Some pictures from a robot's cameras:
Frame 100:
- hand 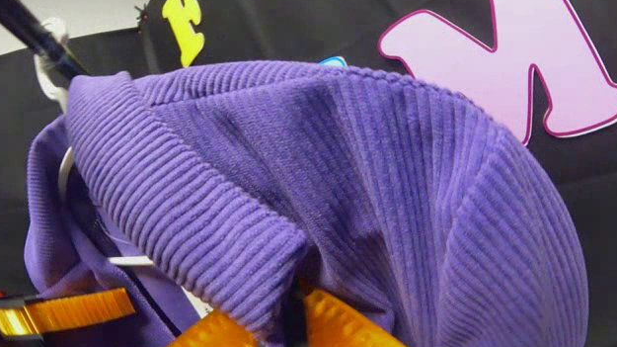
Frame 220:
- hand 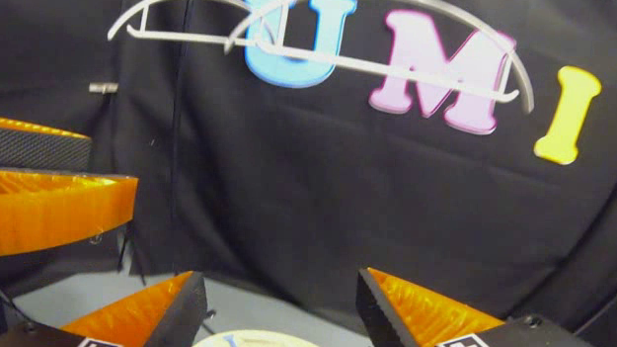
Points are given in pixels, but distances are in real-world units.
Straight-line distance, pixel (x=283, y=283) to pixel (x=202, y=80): 77.8 centimetres.
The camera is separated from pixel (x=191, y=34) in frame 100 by 83.9 centimetres.
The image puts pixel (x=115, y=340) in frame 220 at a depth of 7.9 centimetres.
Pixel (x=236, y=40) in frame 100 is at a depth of 71.2 centimetres.
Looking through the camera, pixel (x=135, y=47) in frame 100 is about 110.9 centimetres away.
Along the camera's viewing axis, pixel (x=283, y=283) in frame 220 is 100.7 centimetres out.
